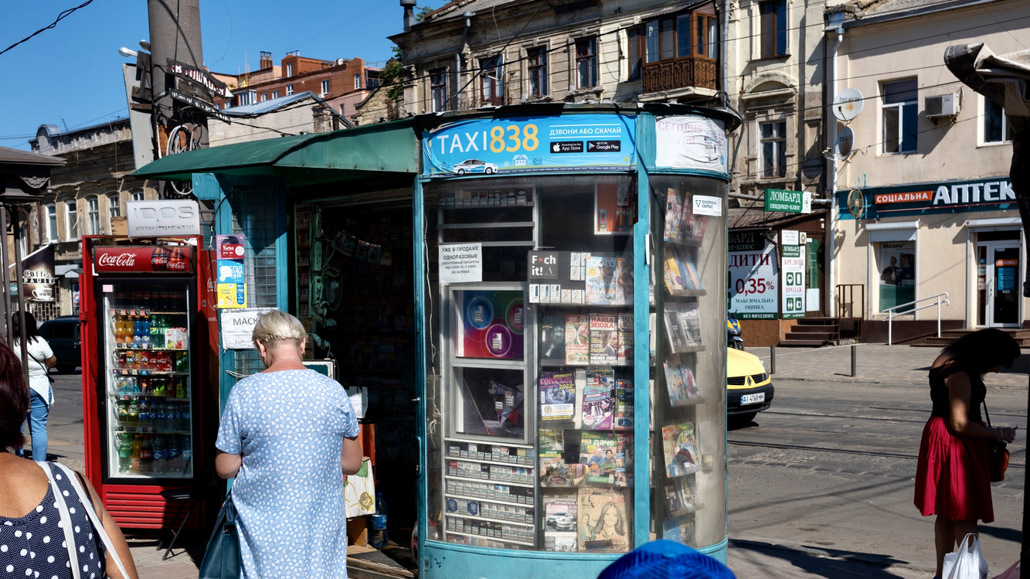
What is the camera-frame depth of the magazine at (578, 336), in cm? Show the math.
Edge pixels: (576, 314), (576, 365)
Real size parallel to the image plane ≈ 31.5 cm
Size in the image = 365 - 314 = 51 px
Focal length ≈ 1040 px
Depth = focal length × real size / size in the image = 1040 × 31.5 / 51 = 642.4 cm
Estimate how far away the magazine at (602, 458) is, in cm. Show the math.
Edge pixels: (605, 431), (605, 484)
Real size parallel to the image plane ≈ 32.0 cm
Size in the image = 484 - 431 = 53 px
Depth = focal length × real size / size in the image = 1040 × 32.0 / 53 = 627.9 cm
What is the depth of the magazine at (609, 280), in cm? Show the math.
Edge pixels: (608, 254), (608, 305)
Real size parallel to the image plane ≈ 30.1 cm
Size in the image = 305 - 254 = 51 px
Depth = focal length × real size / size in the image = 1040 × 30.1 / 51 = 613.8 cm
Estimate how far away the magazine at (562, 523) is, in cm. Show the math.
Edge pixels: (560, 495), (560, 551)
Real size parallel to the image plane ≈ 34.2 cm
Size in the image = 551 - 495 = 56 px
Depth = focal length × real size / size in the image = 1040 × 34.2 / 56 = 635.1 cm
